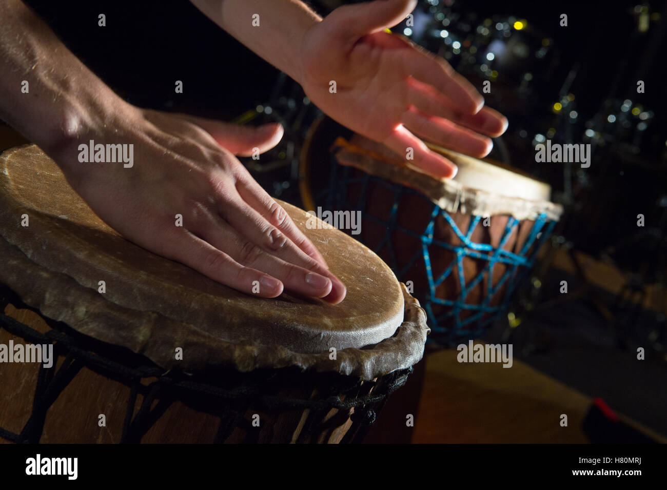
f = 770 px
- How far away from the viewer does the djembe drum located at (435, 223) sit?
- 91.9 cm
